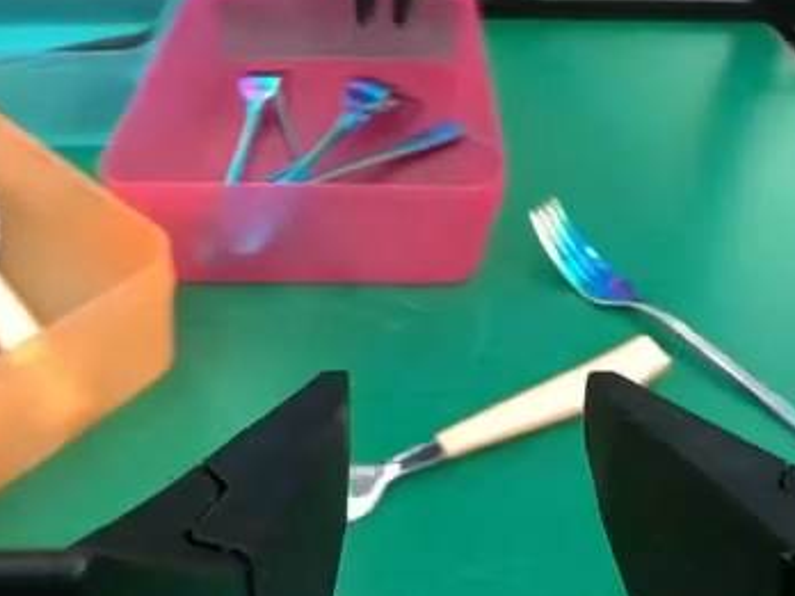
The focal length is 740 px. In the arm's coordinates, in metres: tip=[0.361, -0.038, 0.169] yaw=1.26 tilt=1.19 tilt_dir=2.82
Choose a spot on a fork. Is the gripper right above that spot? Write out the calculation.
Fork: pixel (588, 272)
Spot straight below the gripper: below the image
Offset right in the image: about 0.089 m
Offset up in the image: about 0.217 m
Image right, in the arm's axes = (cos(yaw), sin(yaw)) = (cos(1.26), sin(1.26)) = (0.306, 0.952)
Image up, in the arm's axes = (-sin(yaw), cos(yaw)) = (-0.952, 0.306)
Move = offset right * image right + offset up * image up = 0.089 * (0.306, 0.952) + 0.217 * (-0.952, 0.306) = (-0.179, 0.151) m
New position = tip + move = (0.361, -0.038) + (-0.179, 0.151) = (0.182, 0.113) m
Length of the move = sqrt((-0.179)^2 + 0.151^2) = 0.234 m
Lined up (within 0.02 m)? 0.234 >= 0.02, so no
